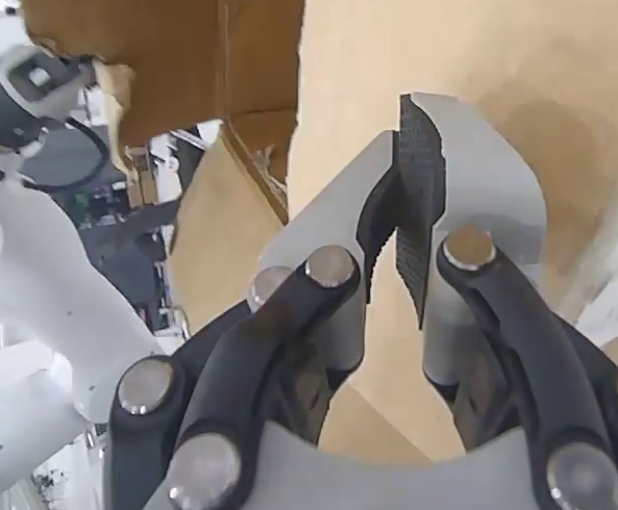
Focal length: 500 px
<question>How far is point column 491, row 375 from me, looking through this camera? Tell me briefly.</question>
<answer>It's 8.1 cm away.</answer>
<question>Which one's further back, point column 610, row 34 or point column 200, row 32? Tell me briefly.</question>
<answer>Looks like point column 200, row 32.</answer>
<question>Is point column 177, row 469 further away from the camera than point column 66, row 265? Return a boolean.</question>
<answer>false</answer>
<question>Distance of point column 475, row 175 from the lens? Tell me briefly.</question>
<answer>The camera is 9.3 cm from point column 475, row 175.</answer>
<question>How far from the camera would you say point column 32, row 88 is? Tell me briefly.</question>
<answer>Looks like 33.4 cm.</answer>
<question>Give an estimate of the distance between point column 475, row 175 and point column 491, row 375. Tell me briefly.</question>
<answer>Roughly 3.6 cm in a straight line.</answer>
